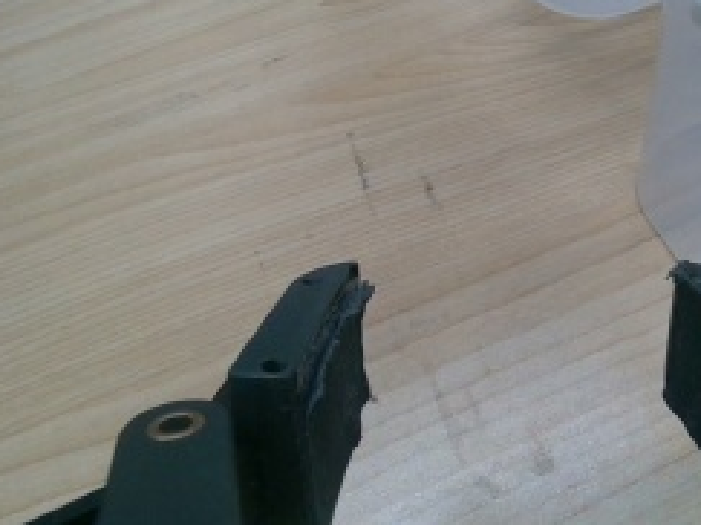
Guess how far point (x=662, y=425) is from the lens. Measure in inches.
6.3
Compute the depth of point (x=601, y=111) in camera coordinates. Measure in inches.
8.6
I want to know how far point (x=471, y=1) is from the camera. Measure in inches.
10.4
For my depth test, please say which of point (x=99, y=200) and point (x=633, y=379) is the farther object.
point (x=99, y=200)
